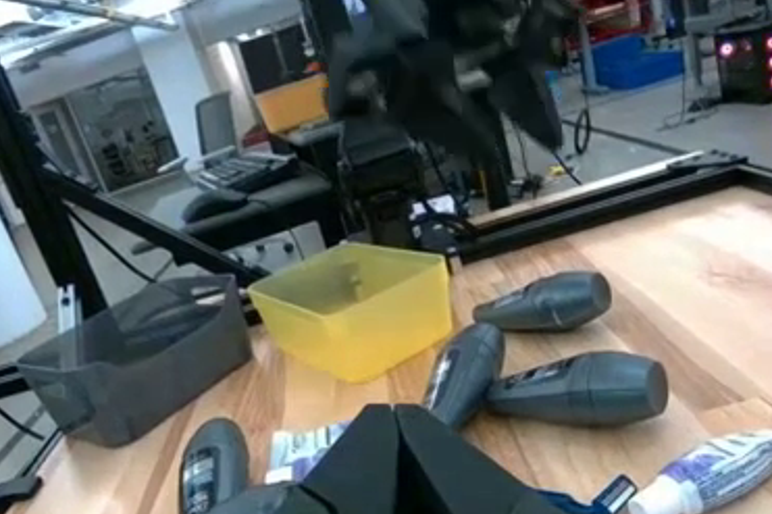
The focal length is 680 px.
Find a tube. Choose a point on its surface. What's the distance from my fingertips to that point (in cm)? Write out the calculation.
Where the fingertips would meet: at (394, 431), depth ≈ 10.9 cm
Tube: at (710, 477), depth ≈ 31.5 cm
Forward = object depth - fingertip depth = 31.5 - 10.9 = 20.6 cm
Right of the fingertips ≈ 16.9 cm
Down from the fingertips ≈ 5.7 cm
Straight-line distance = √(forward² + right² + down²) = √(20.6² + 16.9² + 5.7²) = 27.2 cm
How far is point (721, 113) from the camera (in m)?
4.896
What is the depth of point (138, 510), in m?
0.485
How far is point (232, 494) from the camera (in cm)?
40.8
